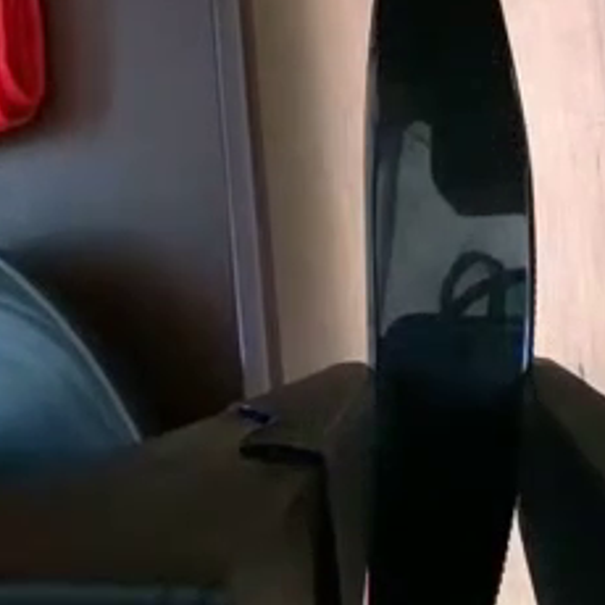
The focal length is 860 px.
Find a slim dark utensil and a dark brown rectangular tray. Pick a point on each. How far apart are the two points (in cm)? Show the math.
Slim dark utensil: at (448, 143), depth ~ 9.5 cm
Dark brown rectangular tray: at (109, 195), depth ~ 24.1 cm
Offset in the image plane ~ 7.6 cm
Depth offset = 24.1 - 9.5 = 14.6 cm
Distance = sqrt(offset in the image plane**2 + depth offset**2) = sqrt(7.6**2 + 14.6**2) = 16.5 cm
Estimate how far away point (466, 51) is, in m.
0.095
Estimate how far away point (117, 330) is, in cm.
23.8
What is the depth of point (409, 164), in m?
0.095
